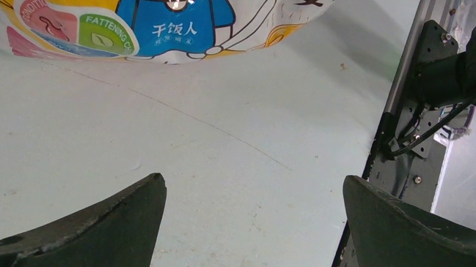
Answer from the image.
The crinkled bag @ (172, 15): how far in front of the fingers, along the direction the hand points (millimeters)? Digits only.
86
Give the lateral move that would center the gripper on the crinkled bag @ (172, 15). Measure in millimeters.
44 to the left
